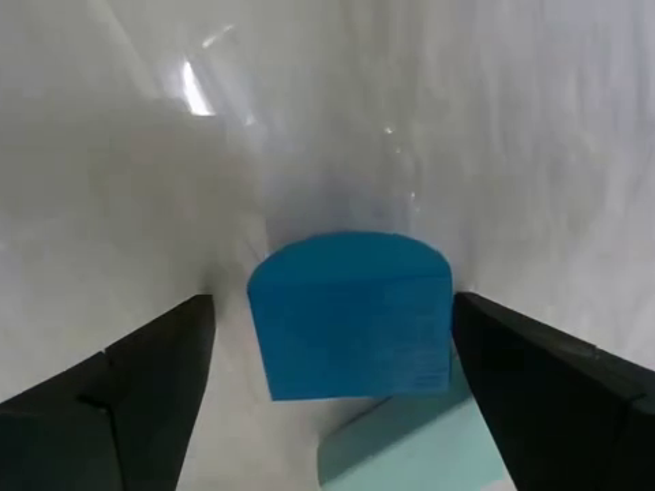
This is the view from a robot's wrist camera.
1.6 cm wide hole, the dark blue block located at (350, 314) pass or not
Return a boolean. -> false
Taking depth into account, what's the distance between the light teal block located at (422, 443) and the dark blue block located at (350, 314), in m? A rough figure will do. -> 0.05 m
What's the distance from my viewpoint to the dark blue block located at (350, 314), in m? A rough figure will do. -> 0.09 m
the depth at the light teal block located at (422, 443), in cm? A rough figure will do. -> 11 cm
